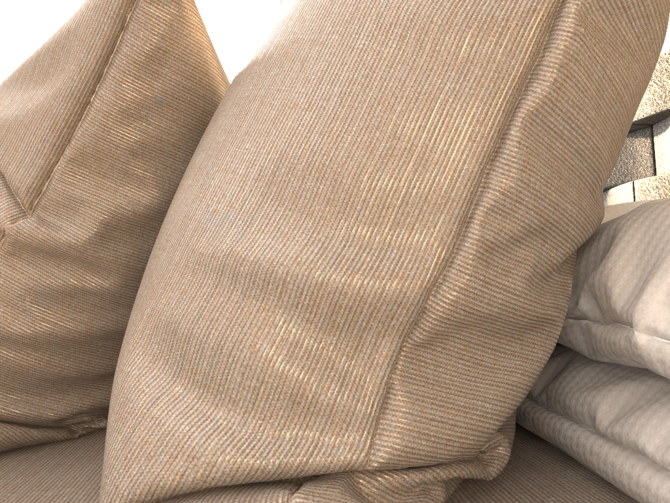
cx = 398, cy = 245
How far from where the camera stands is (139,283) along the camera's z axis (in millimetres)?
506

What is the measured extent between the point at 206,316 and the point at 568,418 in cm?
26

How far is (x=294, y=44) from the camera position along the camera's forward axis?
344 millimetres

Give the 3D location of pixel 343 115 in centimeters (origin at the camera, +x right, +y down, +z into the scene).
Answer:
(-3, -7, 31)

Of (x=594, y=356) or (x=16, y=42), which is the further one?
(x=16, y=42)

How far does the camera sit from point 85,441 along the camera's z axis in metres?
0.53

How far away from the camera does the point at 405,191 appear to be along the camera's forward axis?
300 mm

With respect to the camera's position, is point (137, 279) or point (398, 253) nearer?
point (398, 253)

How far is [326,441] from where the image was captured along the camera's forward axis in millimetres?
284

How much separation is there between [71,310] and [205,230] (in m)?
0.24

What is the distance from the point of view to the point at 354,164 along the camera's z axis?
0.30 metres

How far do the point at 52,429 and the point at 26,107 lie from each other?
0.29 meters

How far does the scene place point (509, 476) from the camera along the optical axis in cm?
37

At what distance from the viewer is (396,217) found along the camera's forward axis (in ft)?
0.98

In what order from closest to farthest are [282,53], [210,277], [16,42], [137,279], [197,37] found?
[210,277], [282,53], [197,37], [137,279], [16,42]

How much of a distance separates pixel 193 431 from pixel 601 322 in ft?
0.85

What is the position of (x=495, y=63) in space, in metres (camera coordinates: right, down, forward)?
(0.05, -0.10, 0.30)

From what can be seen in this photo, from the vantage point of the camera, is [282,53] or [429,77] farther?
[282,53]

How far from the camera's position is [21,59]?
112 inches

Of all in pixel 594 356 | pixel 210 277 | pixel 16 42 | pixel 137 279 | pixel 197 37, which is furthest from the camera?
pixel 16 42

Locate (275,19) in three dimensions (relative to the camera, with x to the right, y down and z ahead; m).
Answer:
(-0.08, -0.15, 0.39)

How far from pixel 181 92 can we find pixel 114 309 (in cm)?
20
